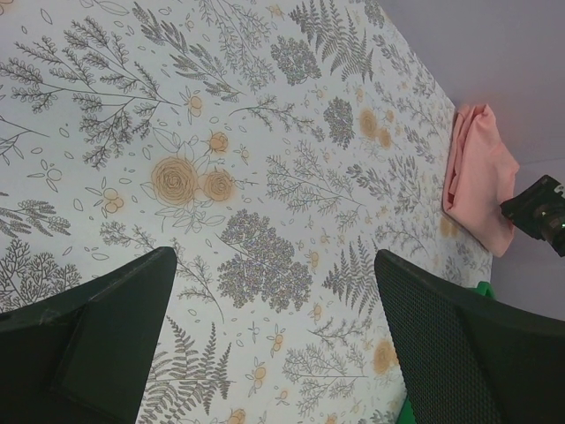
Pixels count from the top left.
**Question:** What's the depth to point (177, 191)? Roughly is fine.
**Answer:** 283 millimeters

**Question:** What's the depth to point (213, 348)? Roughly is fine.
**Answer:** 300 millimeters

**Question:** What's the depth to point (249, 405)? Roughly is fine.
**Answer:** 322 millimeters

